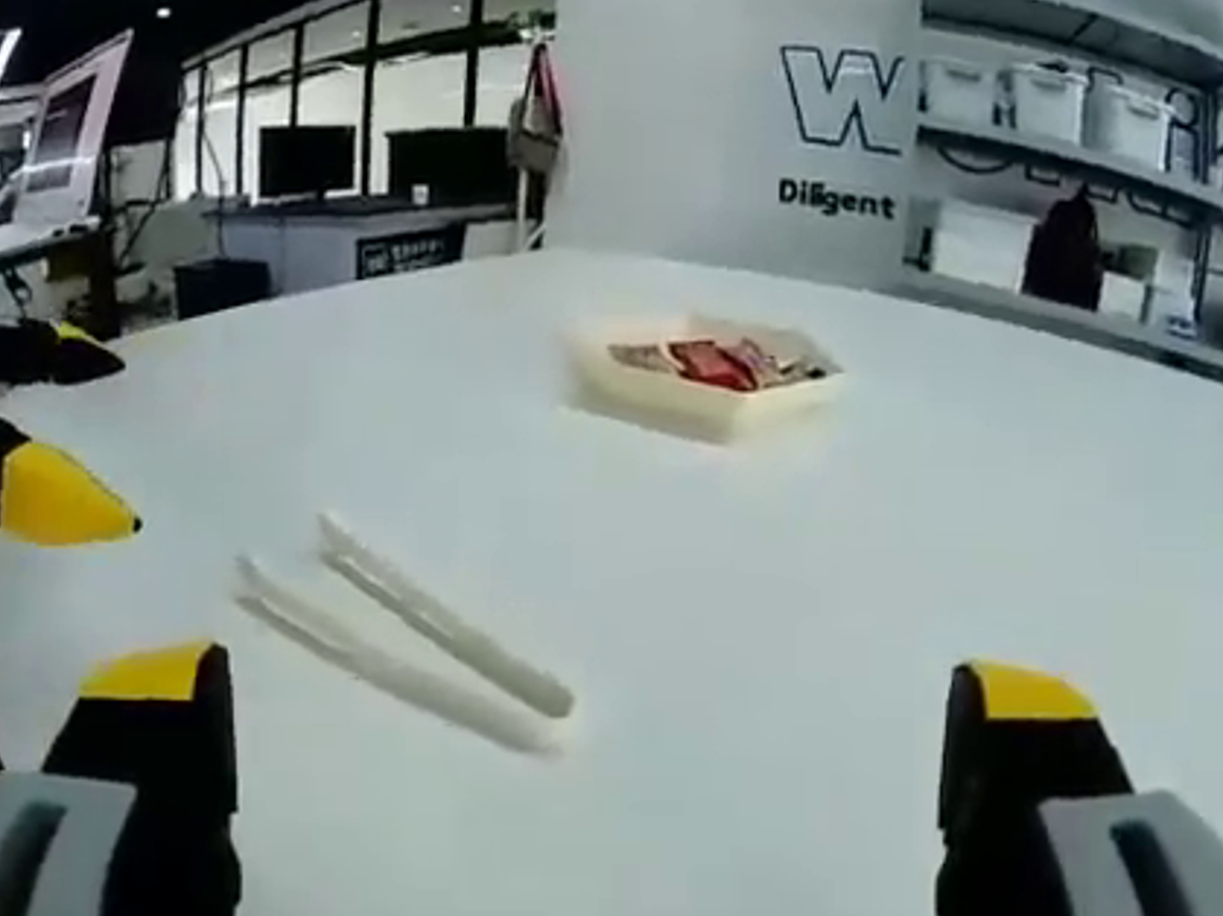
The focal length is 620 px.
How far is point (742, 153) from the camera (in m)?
2.480
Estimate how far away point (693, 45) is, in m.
2.407
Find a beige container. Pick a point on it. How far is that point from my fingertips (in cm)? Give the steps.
Where the fingertips would meet: pixel (632, 635), depth ≈ 12.8 cm
Beige container: pixel (640, 395), depth ≈ 42.2 cm
Ahead = object depth - fingertip depth = 42.2 - 12.8 = 29.4 cm
Right of the fingertips ≈ 2.9 cm
Down from the fingertips ≈ -4.8 cm
Distance = √(ahead² + right² + down²) = √(29.4² + 2.9² + (-4.8)²) = 29.9 cm
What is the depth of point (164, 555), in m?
0.230
